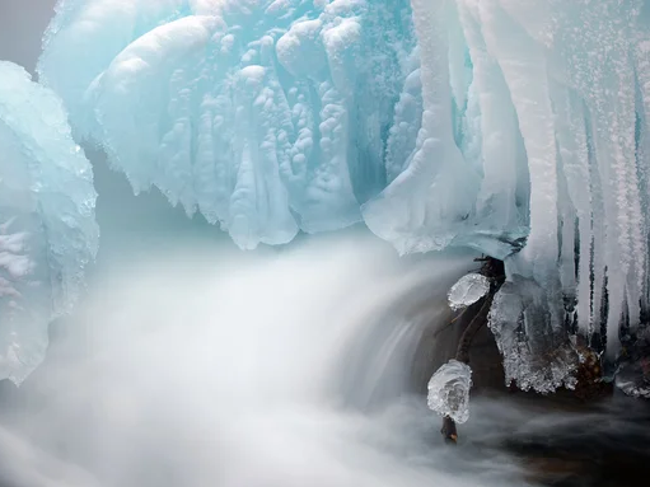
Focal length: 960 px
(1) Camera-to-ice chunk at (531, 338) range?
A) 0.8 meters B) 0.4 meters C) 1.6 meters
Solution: C
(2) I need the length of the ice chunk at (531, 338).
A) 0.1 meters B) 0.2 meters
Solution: B
